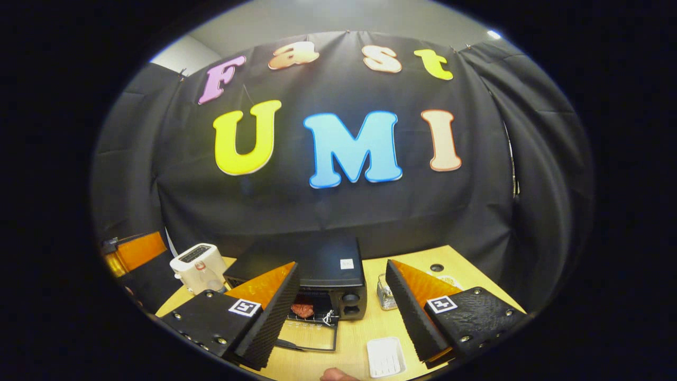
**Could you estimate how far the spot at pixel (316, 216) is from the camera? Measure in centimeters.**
60.0 cm

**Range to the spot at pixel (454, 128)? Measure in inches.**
21.5 in

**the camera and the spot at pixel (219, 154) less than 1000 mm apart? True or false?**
true

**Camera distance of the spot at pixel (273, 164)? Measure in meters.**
0.566 m

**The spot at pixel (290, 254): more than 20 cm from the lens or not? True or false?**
true

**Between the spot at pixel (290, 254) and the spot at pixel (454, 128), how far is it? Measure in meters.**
0.812 m

